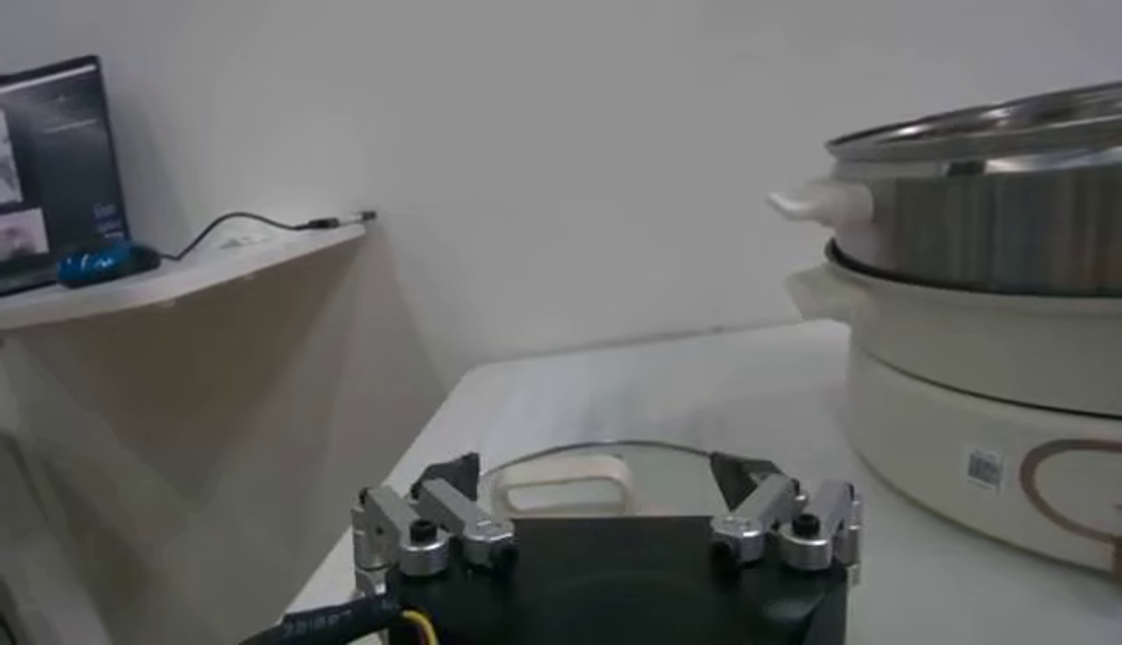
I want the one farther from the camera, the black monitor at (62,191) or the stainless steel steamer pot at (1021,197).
black monitor
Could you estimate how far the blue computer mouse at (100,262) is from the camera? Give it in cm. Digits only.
49.9
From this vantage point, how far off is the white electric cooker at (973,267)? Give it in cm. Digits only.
27.2
